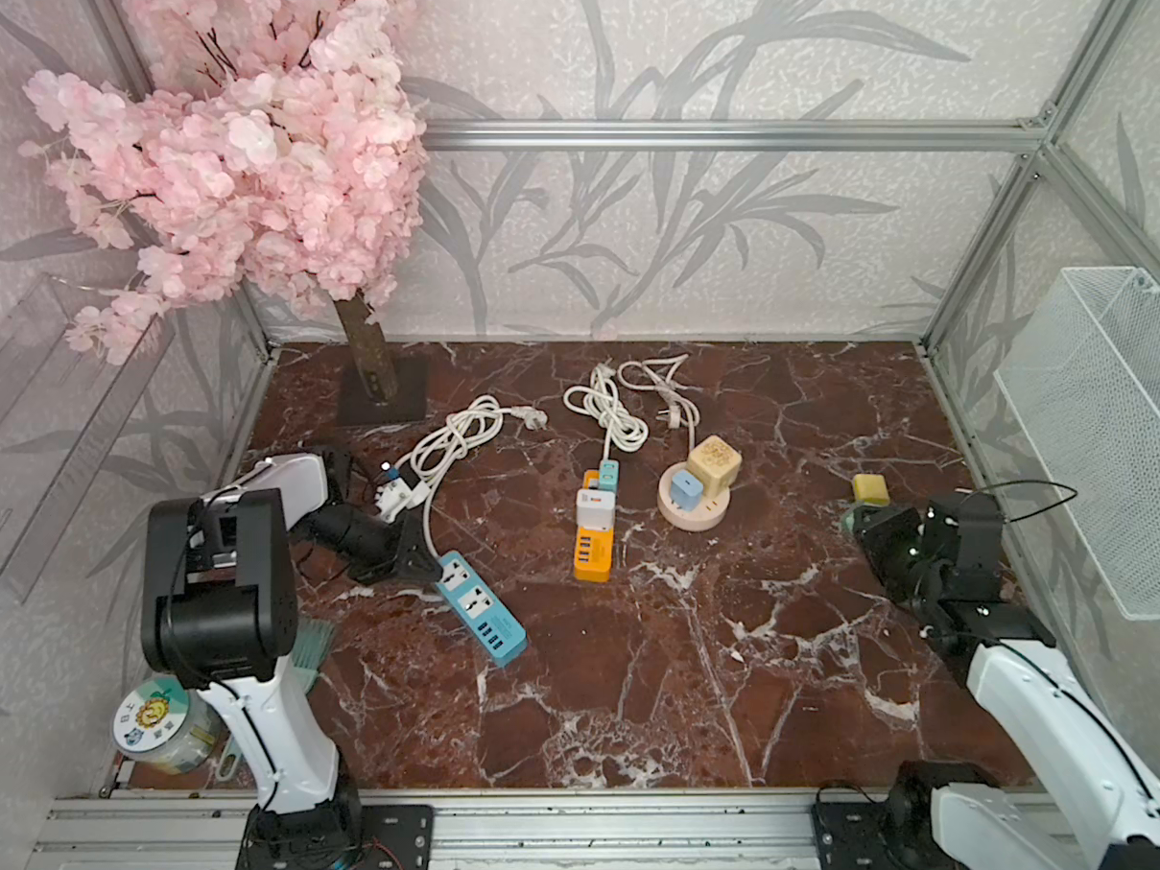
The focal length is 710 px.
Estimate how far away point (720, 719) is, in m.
0.836
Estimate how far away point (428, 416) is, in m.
1.126
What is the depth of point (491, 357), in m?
1.213
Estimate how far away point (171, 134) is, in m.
0.626
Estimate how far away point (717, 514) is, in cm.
99.2
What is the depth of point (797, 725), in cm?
83.2
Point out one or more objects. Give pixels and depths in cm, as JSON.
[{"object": "white cable of blue strip", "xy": [476, 423], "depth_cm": 109.3}, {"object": "blue power strip", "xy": [504, 635], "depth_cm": 86.9}, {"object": "white charger on orange strip", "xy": [595, 506], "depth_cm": 93.5}, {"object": "blue cube adapter", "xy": [687, 491], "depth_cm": 96.0}, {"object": "orange power strip", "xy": [594, 551], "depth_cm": 94.3}, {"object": "beige cube adapter", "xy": [717, 465], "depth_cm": 96.2}]
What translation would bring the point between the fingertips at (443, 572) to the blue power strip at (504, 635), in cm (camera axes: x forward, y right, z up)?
-4.3, 8.2, -6.7
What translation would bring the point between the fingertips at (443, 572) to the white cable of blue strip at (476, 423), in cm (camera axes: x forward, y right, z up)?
18.1, 1.9, 18.6
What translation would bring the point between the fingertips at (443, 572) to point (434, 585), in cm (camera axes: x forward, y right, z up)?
1.1, -1.4, -2.0
